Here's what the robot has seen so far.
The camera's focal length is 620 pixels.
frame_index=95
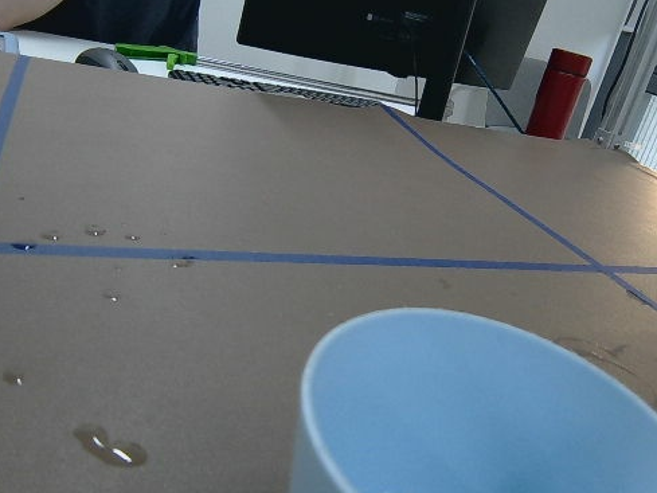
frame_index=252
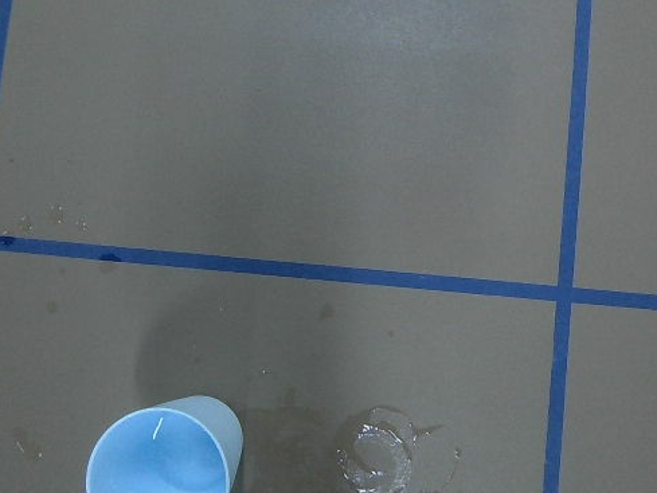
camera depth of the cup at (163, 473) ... 0.406 m
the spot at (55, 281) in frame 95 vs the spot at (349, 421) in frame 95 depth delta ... 0.100 m
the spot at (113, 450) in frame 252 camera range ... 0.356 m
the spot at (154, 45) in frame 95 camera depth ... 1.367 m
